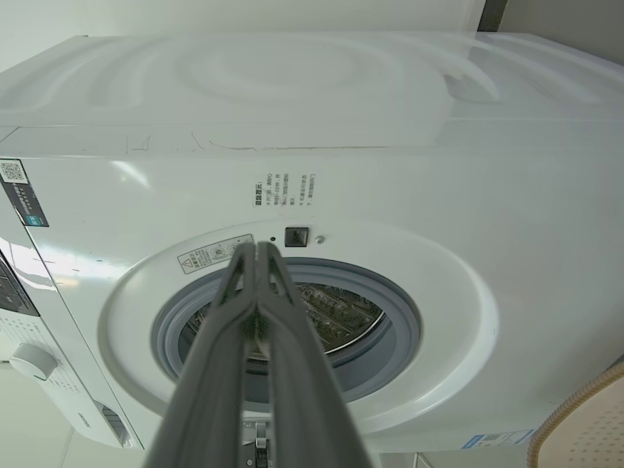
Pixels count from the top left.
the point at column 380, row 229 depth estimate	323 mm
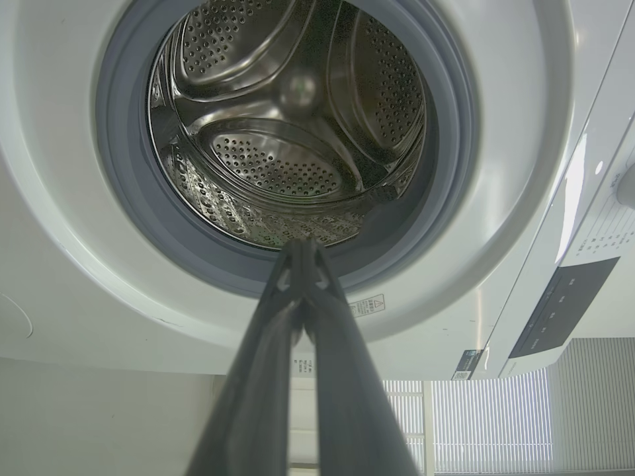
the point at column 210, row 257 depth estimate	387 mm
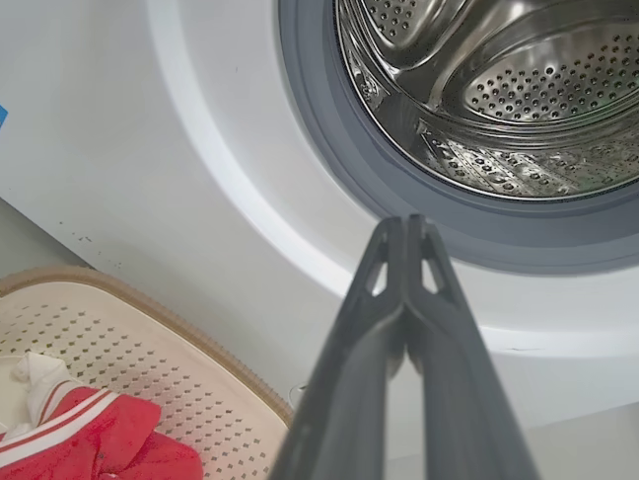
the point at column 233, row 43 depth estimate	338 mm
